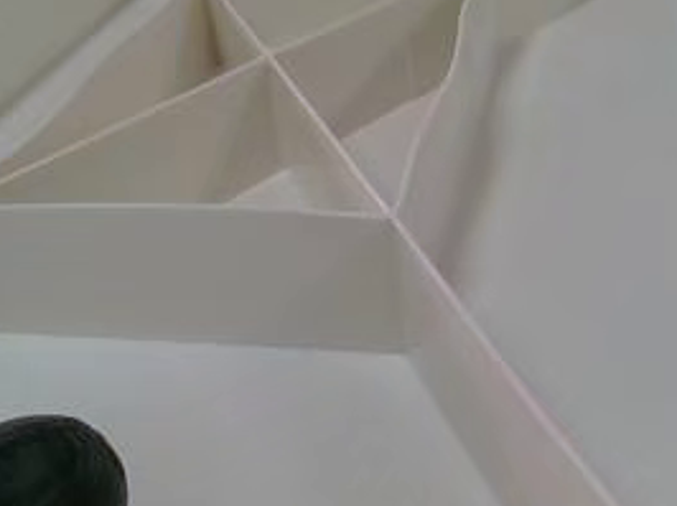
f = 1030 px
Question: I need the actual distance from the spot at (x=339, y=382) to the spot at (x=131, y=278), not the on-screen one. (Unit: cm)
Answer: Around 4.7 centimeters.

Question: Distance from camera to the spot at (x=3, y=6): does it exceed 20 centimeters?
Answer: Yes.

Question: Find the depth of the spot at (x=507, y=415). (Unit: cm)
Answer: Around 15.5 centimeters.

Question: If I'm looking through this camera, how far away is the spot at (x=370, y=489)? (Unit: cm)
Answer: Around 16.0 centimeters.

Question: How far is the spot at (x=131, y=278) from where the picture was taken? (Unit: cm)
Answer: Around 20.0 centimeters.

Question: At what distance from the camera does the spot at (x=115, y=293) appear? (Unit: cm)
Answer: Around 20.2 centimeters.

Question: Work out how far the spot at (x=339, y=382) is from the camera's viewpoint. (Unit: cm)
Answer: Around 18.5 centimeters.

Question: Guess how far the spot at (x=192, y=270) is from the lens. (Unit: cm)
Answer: Around 19.6 centimeters.

